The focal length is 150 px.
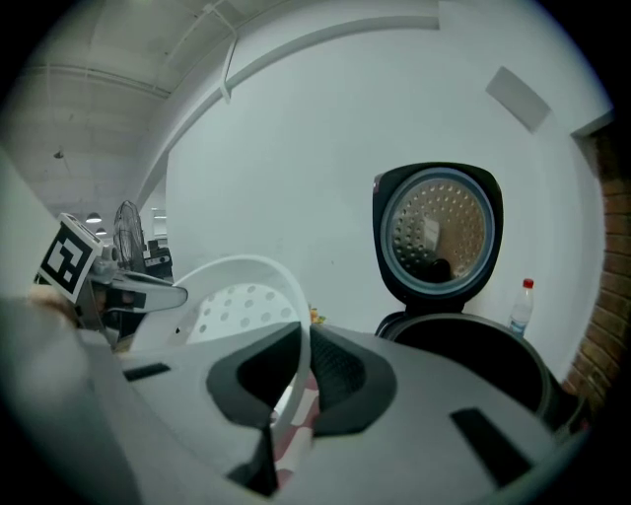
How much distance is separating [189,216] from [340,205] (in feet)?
3.326

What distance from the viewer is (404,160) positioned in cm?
35.4

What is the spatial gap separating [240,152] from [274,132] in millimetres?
207

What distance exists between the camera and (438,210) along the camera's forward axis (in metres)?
0.206

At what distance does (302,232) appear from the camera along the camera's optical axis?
0.525m

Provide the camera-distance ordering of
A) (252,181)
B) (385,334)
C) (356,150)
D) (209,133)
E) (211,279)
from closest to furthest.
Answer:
1. (211,279)
2. (385,334)
3. (356,150)
4. (252,181)
5. (209,133)

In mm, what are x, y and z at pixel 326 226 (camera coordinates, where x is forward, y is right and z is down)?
(486, 62, -87)

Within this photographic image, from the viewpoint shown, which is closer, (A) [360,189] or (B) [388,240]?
(B) [388,240]

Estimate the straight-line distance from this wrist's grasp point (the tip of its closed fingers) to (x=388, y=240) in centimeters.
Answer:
22.3

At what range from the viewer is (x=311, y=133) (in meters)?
0.455

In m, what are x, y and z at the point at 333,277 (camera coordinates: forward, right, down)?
(0.499, 0.087, 0.086)

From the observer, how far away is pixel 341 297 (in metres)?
0.496

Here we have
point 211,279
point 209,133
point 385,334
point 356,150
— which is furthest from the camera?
point 209,133

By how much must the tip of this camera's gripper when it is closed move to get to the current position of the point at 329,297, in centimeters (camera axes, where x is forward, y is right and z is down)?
(40.8, 8.4, 10.7)

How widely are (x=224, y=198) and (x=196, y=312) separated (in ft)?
2.250

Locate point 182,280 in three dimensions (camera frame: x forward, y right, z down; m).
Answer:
(0.165, -0.170, 0.038)

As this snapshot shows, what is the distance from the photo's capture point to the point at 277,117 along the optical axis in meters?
0.497

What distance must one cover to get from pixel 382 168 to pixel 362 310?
460 millimetres

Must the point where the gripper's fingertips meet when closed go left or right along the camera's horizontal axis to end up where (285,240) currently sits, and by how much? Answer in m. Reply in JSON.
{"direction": "left", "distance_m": 0.079}

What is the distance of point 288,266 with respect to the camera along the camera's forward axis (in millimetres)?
569

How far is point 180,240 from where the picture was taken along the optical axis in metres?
0.966

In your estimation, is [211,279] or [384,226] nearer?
[211,279]

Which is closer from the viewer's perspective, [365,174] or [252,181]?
[365,174]

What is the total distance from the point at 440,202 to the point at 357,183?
268mm

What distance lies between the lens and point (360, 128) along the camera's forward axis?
0.388 metres

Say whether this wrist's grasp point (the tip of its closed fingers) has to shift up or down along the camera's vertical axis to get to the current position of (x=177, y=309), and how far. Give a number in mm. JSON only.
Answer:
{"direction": "down", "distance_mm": 24}

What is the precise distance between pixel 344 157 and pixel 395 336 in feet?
1.643
